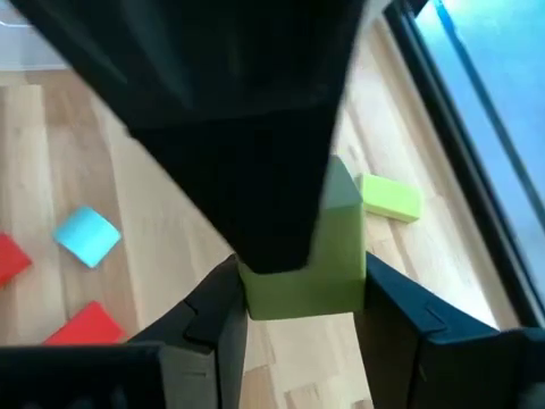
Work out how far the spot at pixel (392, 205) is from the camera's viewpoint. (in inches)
13

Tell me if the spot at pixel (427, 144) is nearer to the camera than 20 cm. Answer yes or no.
No.

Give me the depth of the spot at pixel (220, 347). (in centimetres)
7

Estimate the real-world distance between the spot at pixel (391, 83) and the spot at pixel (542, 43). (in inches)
93

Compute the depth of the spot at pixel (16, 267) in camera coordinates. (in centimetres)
23

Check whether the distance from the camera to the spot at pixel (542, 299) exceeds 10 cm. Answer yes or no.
Yes.

